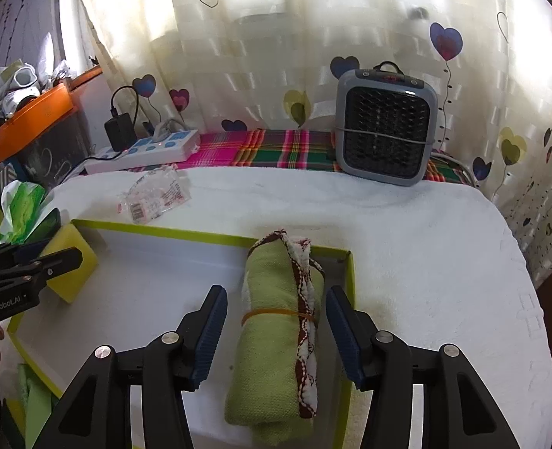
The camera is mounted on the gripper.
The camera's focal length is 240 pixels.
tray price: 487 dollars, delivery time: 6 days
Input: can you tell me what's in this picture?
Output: a gripper's dark jaws are around a rolled green towel in a white tray with a yellow-green rim, on a white table with a grey box-shaped device and a heart-patterned curtain behind it.
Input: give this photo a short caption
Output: gripper reaching for a green towel
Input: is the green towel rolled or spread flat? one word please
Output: rolled
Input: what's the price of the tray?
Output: the tray costs 487 dollars.
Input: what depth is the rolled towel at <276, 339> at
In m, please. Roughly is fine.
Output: about 0.09 metres
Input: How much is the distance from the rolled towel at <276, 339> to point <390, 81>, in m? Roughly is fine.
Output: about 0.25 metres
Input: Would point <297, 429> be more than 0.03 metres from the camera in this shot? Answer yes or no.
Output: yes
